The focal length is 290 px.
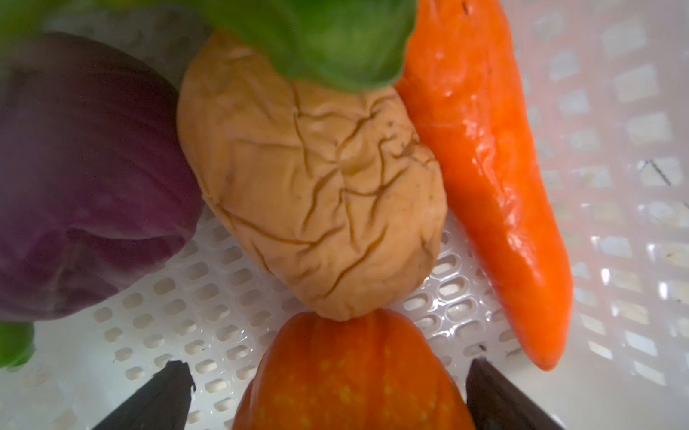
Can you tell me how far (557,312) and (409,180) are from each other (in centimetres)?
7.7

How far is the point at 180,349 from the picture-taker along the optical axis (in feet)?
0.404

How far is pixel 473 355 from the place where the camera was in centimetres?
12.7

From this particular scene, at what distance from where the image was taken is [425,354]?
0.084 metres

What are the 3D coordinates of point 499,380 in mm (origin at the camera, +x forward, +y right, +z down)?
(85, 43, 44)

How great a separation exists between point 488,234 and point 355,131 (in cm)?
5.9

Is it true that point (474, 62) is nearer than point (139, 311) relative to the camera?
Yes

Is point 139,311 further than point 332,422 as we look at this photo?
Yes

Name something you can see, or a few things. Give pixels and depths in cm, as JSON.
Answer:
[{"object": "small orange pumpkin", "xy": [353, 406], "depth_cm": 7.0}]

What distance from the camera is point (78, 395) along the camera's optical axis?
4.74 inches

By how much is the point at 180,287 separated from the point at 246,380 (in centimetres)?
4.9

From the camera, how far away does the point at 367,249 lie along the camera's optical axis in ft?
0.220

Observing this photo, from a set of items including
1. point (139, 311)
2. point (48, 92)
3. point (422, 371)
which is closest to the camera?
point (48, 92)

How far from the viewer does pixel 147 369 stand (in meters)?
0.124

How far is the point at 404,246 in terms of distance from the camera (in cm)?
7.1

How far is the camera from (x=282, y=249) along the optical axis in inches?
2.56

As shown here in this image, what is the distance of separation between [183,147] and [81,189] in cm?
2.3

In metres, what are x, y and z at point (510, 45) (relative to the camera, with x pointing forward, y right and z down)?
(0.085, 0.046, -0.045)
